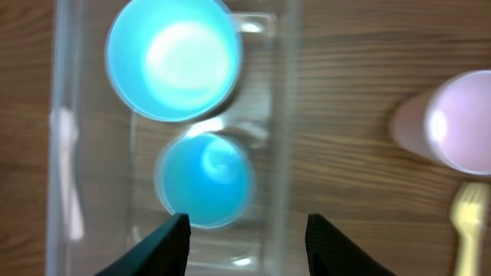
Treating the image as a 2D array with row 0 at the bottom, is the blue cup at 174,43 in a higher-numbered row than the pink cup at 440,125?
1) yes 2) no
1) yes
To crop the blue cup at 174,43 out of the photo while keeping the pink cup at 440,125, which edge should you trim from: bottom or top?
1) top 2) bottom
1) top
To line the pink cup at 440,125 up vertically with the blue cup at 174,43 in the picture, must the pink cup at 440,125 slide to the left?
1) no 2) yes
2) yes
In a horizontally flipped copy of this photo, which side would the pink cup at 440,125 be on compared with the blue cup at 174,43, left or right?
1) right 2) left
2) left
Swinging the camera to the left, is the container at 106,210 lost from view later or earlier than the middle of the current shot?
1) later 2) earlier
1) later
